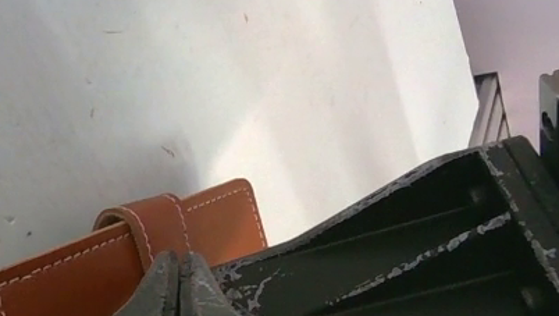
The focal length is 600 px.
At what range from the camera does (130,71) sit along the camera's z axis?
0.178m

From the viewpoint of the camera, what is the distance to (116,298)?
137 mm

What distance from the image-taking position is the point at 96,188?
0.161m

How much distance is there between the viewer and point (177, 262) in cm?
13.5

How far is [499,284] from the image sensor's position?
132 millimetres

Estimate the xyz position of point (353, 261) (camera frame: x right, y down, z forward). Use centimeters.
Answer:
(1.7, 2.5, 14.8)

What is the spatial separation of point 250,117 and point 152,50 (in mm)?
58

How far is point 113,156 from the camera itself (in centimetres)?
16.8

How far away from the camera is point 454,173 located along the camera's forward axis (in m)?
0.145

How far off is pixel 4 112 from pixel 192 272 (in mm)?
62

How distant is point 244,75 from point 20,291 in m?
0.137

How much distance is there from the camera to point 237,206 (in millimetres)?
185

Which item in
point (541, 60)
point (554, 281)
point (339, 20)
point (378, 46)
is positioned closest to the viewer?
point (554, 281)

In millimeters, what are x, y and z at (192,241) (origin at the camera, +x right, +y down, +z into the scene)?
(-25, 23, 164)

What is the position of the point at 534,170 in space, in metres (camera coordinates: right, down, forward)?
(0.052, 0.003, 0.133)

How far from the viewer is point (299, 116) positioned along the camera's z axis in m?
0.269

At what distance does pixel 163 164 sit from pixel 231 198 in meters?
0.024

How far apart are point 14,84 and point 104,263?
0.050 m

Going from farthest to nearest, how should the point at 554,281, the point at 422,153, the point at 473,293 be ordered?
the point at 422,153, the point at 473,293, the point at 554,281

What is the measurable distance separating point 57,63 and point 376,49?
9.23 inches

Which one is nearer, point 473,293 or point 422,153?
point 473,293

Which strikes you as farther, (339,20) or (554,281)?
(339,20)

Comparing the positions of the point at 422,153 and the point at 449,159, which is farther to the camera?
the point at 422,153
